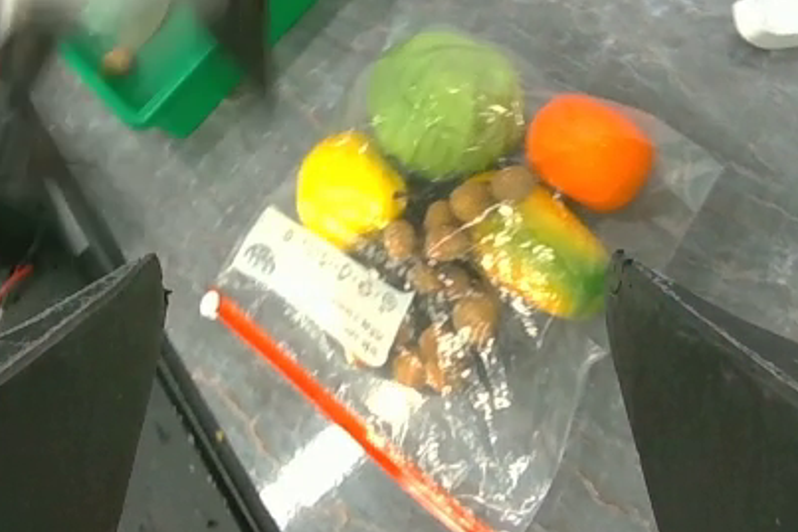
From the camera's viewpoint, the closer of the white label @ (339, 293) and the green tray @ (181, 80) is the white label.
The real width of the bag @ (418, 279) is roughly 21.9 cm.
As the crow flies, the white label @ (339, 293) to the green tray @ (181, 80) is 20.5 cm.
